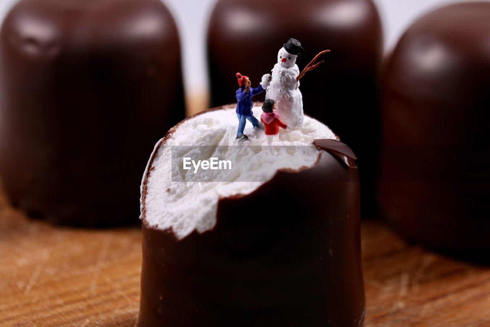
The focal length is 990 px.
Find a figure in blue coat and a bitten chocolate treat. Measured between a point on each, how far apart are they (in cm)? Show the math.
Figure in blue coat: at (247, 102), depth ≈ 24.2 cm
Bitten chocolate treat: at (251, 229), depth ≈ 23.2 cm
Difference across the image ≈ 3.0 cm
Depth difference = 24.2 − 23.2 = 1.0 cm
Total distance = √(difference across the image² + depth difference²) = √(3.0² + 1.0²) = 3.2 cm
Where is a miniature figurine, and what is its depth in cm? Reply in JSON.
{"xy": [289, 83], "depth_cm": 24.1}
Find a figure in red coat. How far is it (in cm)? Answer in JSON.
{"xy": [271, 120], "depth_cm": 24.0}
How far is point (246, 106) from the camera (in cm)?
24.2
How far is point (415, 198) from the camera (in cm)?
31.8
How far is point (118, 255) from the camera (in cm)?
31.7
